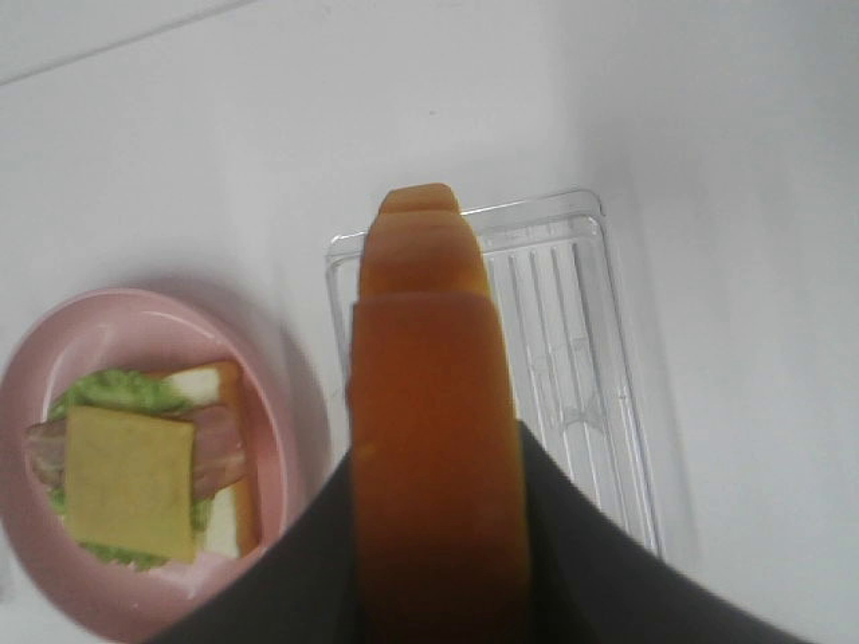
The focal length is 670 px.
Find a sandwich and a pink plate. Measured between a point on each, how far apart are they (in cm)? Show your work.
Sandwich: pixel (138, 455), depth ≈ 37.4 cm
Pink plate: pixel (114, 328), depth ≈ 41.5 cm
Offset in the image plane ≈ 7.6 cm
Depth offset = 41.5 − 37.4 = 4.1 cm
Distance = √(offset in the image plane² + depth offset²) = √(7.6² + 4.1²) = 8.6 cm
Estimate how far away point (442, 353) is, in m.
0.08
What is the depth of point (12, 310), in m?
0.45
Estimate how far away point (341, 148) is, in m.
0.38
